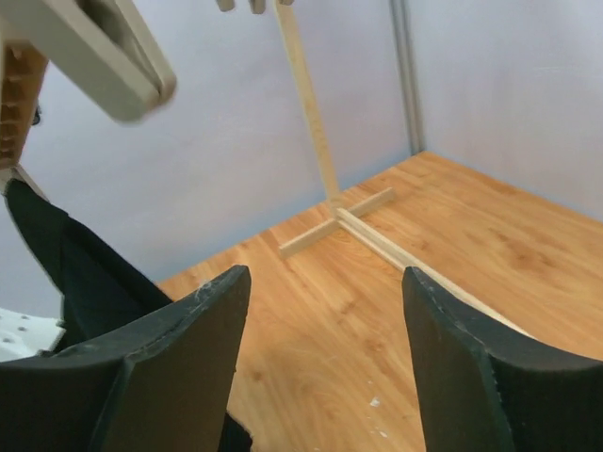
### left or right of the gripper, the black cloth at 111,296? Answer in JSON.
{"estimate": "left"}

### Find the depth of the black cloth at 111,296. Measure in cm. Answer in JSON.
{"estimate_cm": 26.9}

